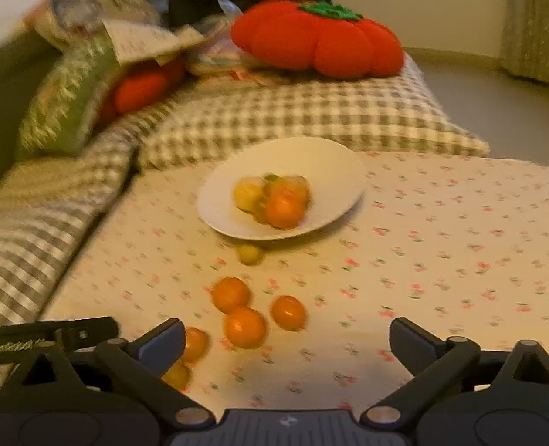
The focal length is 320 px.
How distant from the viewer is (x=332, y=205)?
1.212 ft

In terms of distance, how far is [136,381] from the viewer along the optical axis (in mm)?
65

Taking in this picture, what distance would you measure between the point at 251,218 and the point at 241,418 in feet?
1.159

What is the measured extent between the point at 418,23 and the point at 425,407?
248.8 cm

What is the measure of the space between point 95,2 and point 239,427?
1346 mm

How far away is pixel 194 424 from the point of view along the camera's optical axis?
50 millimetres

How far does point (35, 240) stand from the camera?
0.411 m

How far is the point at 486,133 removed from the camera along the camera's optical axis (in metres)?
1.218

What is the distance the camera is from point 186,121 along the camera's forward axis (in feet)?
1.830

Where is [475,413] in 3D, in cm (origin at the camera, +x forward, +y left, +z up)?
(4.6, -3.9, -3.7)

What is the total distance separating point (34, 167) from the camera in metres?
0.647

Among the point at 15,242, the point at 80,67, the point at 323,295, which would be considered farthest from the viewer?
the point at 80,67

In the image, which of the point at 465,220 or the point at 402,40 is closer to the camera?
the point at 465,220

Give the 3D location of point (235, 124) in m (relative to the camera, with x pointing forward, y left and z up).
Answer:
(0.530, 0.067, 0.167)

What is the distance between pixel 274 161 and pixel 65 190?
0.425 meters

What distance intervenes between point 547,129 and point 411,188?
4.816 ft

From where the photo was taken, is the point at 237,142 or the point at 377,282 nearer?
the point at 377,282

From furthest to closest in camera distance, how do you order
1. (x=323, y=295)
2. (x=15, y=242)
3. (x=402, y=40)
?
(x=402, y=40) → (x=15, y=242) → (x=323, y=295)

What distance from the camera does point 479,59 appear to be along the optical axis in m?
1.807

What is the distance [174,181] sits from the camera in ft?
1.754

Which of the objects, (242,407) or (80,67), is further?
(80,67)

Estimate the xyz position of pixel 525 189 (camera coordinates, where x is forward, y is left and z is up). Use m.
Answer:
(0.381, -0.376, 0.059)

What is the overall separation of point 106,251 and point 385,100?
50.2cm
